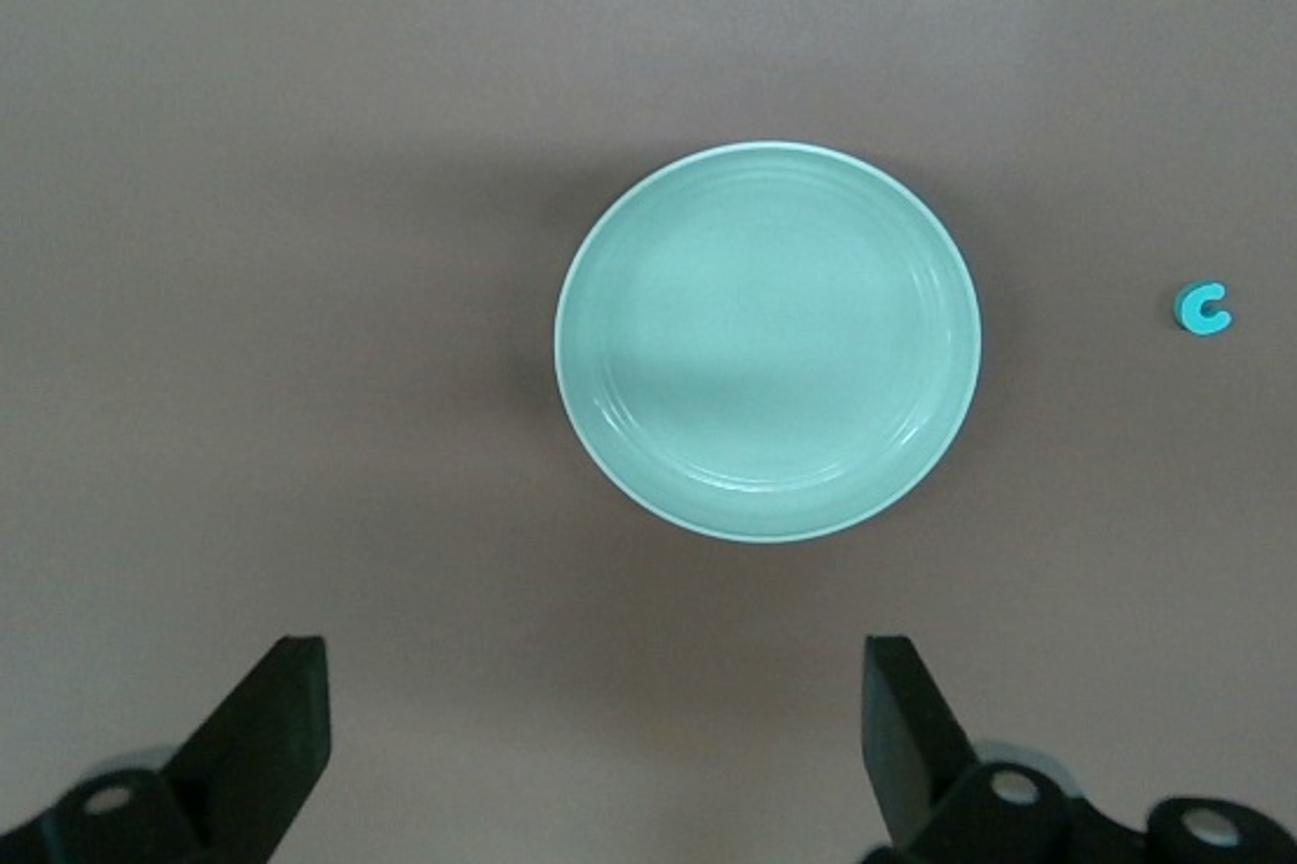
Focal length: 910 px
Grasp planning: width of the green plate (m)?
0.196
